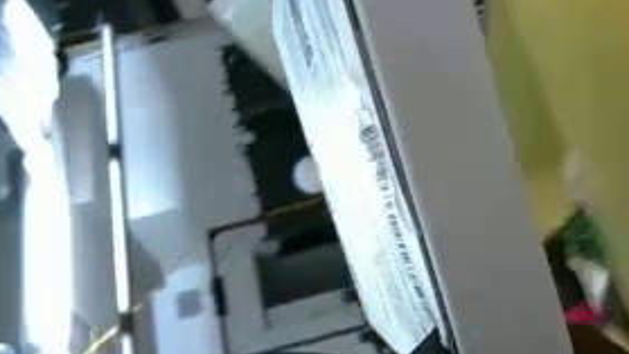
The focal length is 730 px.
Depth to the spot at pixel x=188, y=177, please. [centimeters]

460.5 centimeters

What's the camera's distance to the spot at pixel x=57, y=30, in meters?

4.931 meters

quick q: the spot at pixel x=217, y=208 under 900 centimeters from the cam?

yes

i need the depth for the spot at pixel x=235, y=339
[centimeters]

424.8 centimeters

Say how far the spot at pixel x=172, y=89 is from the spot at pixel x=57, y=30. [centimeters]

78.8 centimeters

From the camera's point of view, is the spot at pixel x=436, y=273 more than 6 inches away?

no

